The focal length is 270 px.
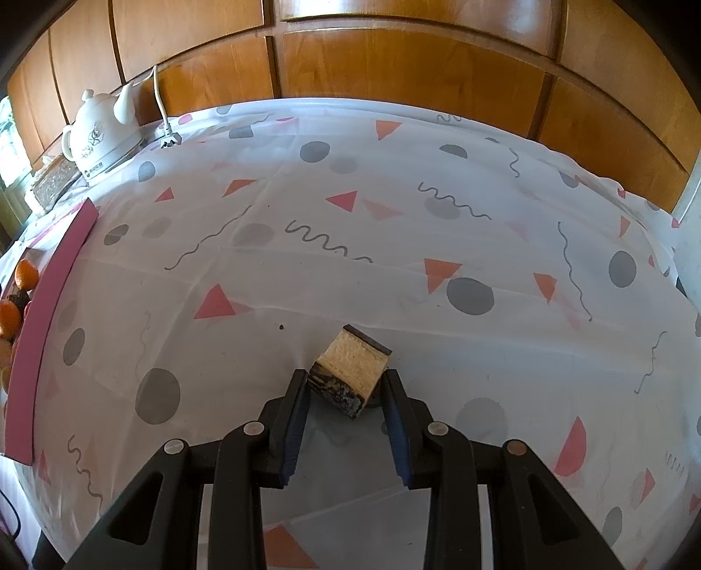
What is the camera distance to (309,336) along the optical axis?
13.5 centimetres

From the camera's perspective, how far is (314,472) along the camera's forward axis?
0.098 m

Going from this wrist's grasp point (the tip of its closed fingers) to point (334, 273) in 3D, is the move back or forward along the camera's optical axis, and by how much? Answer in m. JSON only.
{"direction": "forward", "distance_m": 0.030}

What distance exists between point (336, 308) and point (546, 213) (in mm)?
190

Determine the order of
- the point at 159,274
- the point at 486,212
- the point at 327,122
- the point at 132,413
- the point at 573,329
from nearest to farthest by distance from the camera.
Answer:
1. the point at 132,413
2. the point at 573,329
3. the point at 159,274
4. the point at 486,212
5. the point at 327,122

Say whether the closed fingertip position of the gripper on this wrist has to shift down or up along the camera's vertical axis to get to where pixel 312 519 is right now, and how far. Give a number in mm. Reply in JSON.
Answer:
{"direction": "down", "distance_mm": 52}

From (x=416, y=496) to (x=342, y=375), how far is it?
64mm

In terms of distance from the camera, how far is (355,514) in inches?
3.41

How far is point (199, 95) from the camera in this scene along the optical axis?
0.315m

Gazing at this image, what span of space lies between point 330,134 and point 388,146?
61 millimetres

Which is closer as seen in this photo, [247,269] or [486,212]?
[247,269]

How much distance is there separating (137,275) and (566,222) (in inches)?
13.44

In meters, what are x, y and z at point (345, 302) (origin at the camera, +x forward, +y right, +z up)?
(0.147, 0.000, 0.002)

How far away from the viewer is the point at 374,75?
0.865 ft

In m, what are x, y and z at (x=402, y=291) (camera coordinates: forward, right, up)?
(0.150, 0.033, 0.008)

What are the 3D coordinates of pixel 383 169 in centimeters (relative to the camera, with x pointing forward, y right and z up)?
(22.5, 3.5, 12.7)

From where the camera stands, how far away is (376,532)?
0.082 metres

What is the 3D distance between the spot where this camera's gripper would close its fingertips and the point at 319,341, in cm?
2.4

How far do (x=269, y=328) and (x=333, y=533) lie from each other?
0.105m

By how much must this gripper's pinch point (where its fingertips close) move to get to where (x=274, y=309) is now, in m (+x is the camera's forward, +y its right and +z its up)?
(0.015, -0.040, 0.034)

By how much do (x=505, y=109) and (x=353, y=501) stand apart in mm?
440

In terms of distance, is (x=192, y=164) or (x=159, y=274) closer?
(x=159, y=274)

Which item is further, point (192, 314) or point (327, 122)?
point (327, 122)

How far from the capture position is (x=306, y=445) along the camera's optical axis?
105 mm

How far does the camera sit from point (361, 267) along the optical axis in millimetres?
161

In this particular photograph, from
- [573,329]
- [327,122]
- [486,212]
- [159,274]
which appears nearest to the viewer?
[573,329]

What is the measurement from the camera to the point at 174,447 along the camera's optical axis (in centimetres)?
6.3
